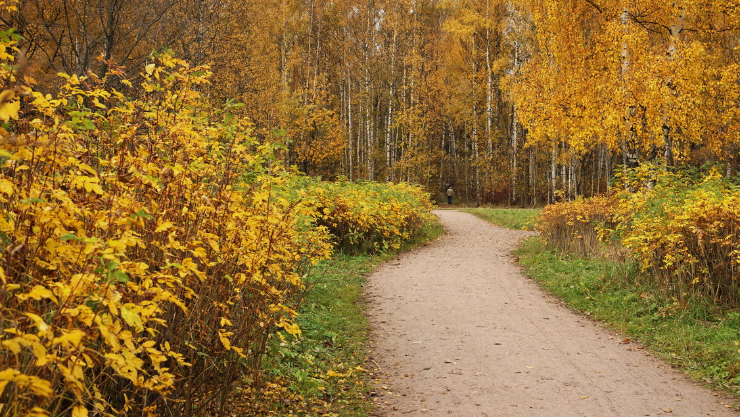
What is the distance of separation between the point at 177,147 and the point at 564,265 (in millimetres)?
8187

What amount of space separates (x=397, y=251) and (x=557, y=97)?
538 cm

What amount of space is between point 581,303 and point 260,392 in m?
5.26

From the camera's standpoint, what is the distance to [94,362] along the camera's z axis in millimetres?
2531

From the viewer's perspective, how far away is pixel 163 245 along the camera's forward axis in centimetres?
287

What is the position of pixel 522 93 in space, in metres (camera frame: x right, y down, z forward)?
(3.94, -2.96, 13.71)

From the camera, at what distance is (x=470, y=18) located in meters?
27.2

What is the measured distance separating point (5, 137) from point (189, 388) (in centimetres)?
183

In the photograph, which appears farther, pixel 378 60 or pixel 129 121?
pixel 378 60

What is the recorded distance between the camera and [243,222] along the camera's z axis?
12.2 feet

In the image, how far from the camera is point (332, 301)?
7.59 metres

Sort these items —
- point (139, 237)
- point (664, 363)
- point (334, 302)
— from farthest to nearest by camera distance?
point (334, 302) → point (664, 363) → point (139, 237)

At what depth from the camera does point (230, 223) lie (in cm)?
330

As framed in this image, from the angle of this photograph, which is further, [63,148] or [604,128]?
[604,128]

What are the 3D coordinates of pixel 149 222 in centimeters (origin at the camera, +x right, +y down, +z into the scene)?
(-122, 8, 296)

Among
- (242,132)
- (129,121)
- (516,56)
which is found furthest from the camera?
(516,56)

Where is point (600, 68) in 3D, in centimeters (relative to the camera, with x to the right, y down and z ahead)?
(559, -341, 1291)

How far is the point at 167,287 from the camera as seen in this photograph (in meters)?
2.84

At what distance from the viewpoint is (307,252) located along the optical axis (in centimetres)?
590

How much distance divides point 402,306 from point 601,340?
2.74 m

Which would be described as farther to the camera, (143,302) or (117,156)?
(117,156)

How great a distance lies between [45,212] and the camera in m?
2.03

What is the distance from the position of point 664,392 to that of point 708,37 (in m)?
15.5
